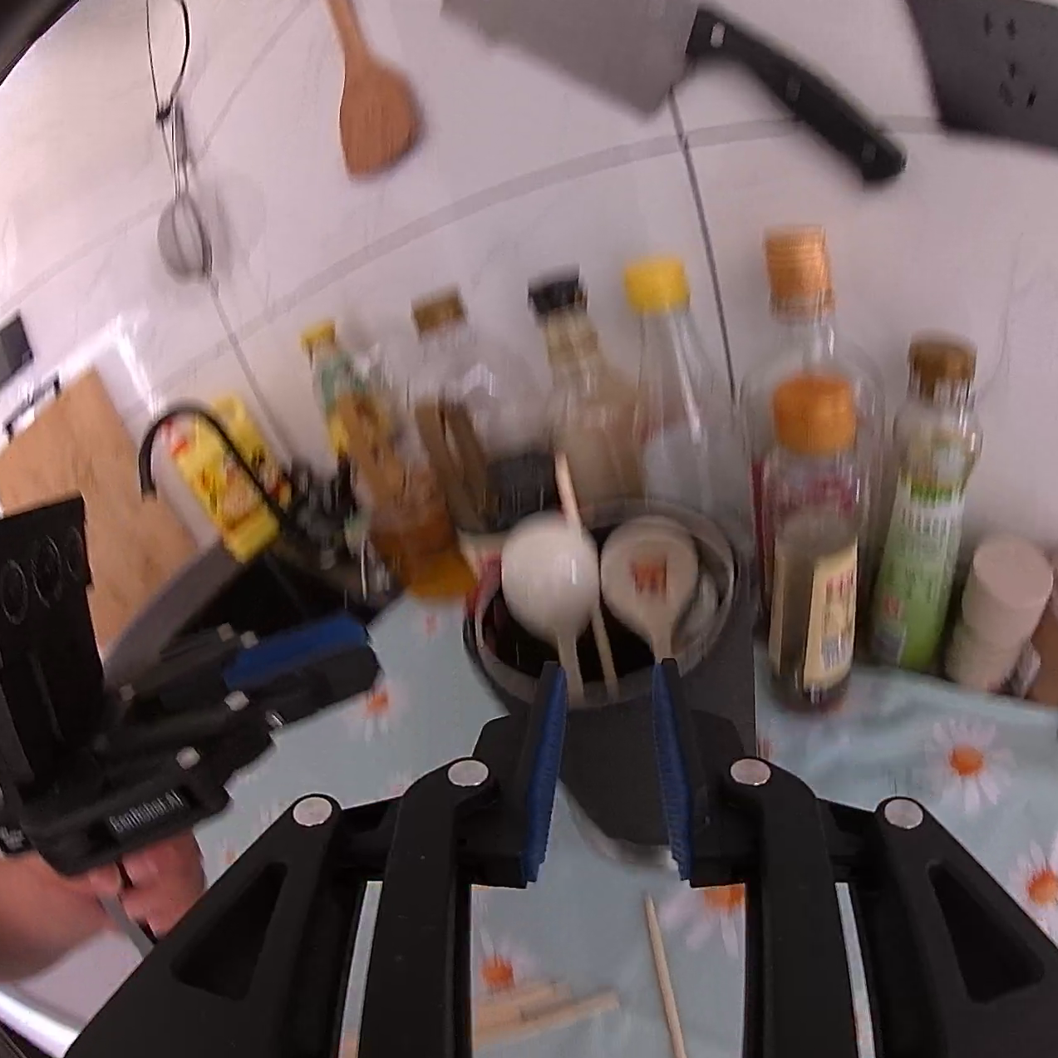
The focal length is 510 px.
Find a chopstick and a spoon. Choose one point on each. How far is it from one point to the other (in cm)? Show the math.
Chopstick: at (650, 909), depth: about 22.0 cm
Spoon: at (548, 560), depth: about 21.1 cm
Difference across the image: about 19.0 cm
Depth difference = 22.0 - 21.1 = 0.9 cm
Total distance = sqrt(difference across the image^2 + depth difference^2) = sqrt(19.0^2 + 0.9^2) = 19.0 cm
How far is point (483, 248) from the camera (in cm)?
31.6
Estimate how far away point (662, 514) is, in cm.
21.2
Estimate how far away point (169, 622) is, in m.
0.59
